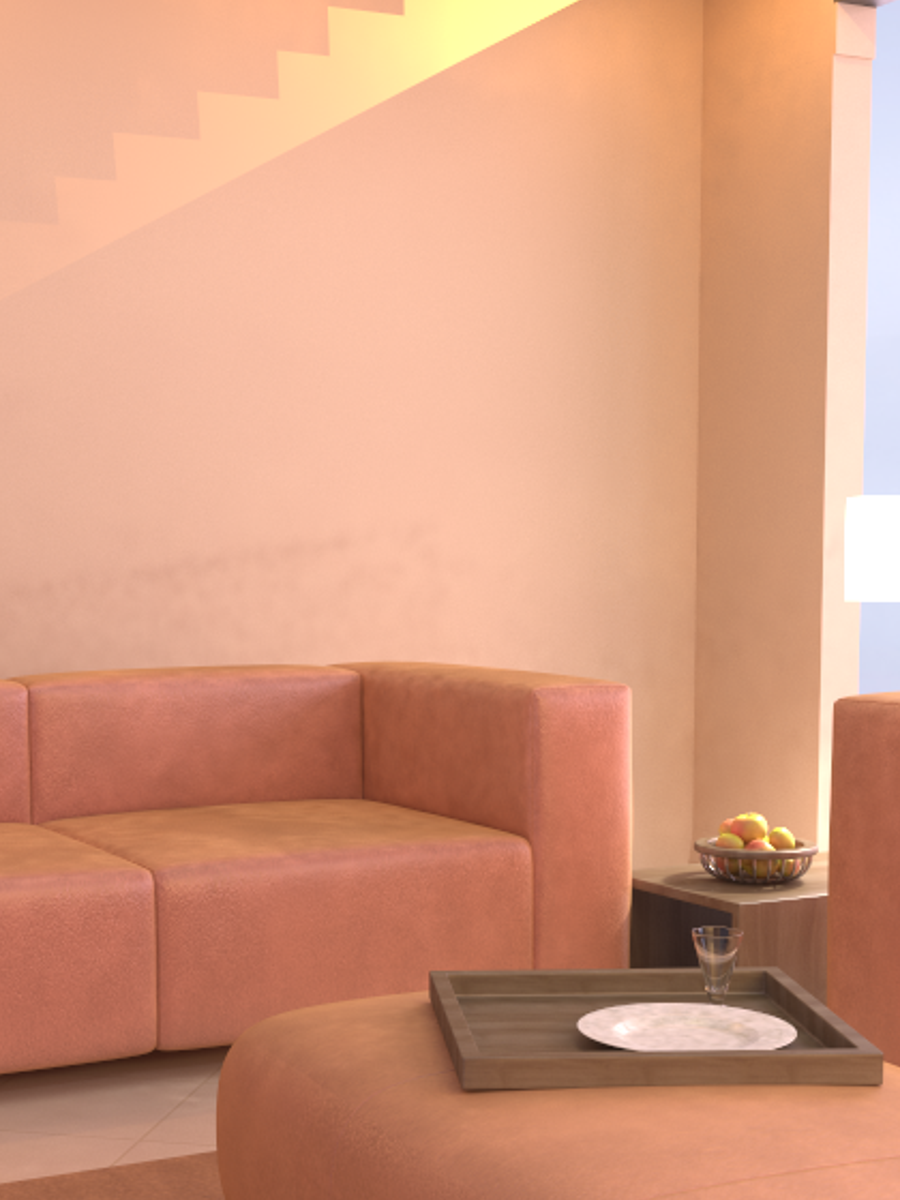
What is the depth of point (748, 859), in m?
3.67
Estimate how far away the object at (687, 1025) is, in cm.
212.5
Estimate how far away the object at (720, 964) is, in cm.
229.9
